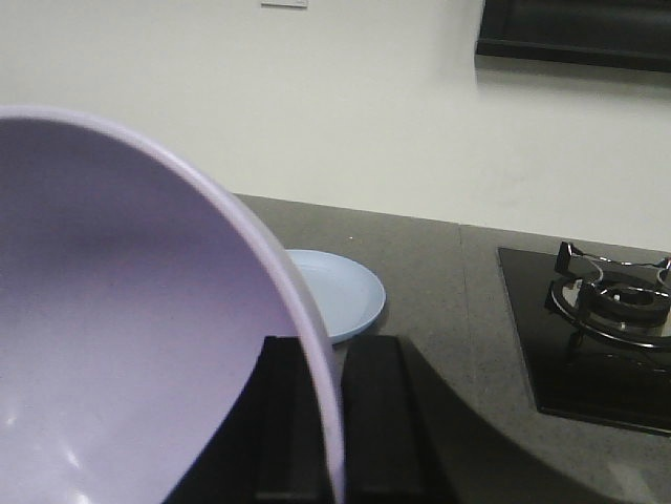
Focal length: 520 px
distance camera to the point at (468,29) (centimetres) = 86
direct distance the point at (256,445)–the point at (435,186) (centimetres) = 92
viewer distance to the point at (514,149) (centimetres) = 92
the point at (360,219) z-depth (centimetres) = 96
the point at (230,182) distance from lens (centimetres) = 104
